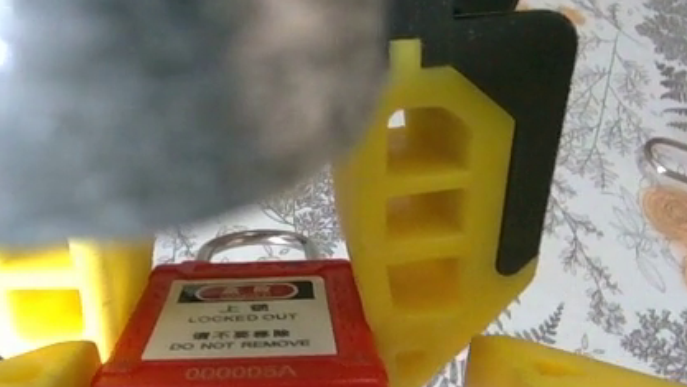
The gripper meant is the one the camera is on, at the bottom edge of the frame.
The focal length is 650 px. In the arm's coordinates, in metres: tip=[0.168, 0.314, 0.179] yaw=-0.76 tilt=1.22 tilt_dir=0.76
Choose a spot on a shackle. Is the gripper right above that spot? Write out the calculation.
Shackle: pixel (257, 237)
Where the gripper would land: (286, 369)
Offset right in the image ≈ 0.013 m, after correcting for the viewing angle (in raw pixels, the point is left of the landing spot)
Offset up in the image ≈ 0.132 m
Image right, in the arm's axes = (cos(yaw), sin(yaw)) = (cos(-0.76), sin(-0.76)) = (0.725, -0.689)
Image up, in the arm's axes = (-sin(yaw), cos(yaw)) = (0.689, 0.725)
Move = offset right × image right + offset up × image up = 0.013 × (0.725, -0.689) + 0.132 × (0.689, 0.725) = (0.100, 0.087) m
Goal = tip + move = (0.168, 0.314) + (0.100, 0.087) = (0.268, 0.401) m
Length of the move = √(0.100² + 0.087²) = 0.133 m
Lined up (within 0.02 m)? 0.133 ≥ 0.02, so no
